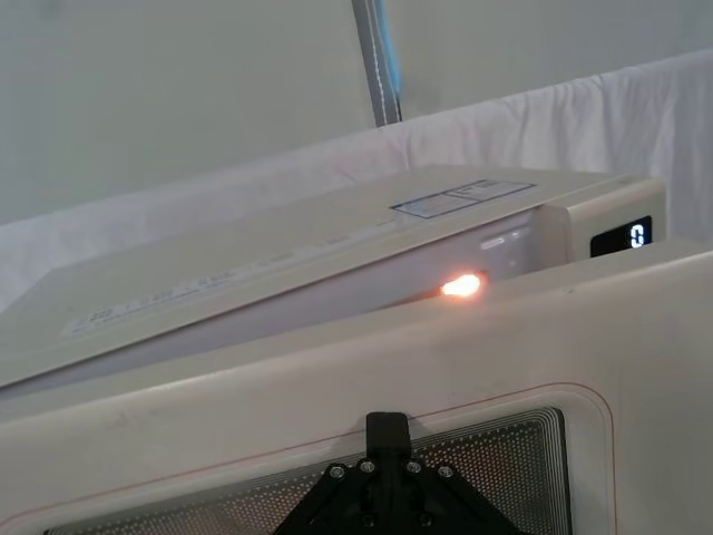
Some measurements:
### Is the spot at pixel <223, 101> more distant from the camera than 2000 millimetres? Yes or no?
no

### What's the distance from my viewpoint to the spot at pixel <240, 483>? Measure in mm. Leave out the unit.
173

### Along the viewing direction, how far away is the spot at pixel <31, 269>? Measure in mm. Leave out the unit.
463

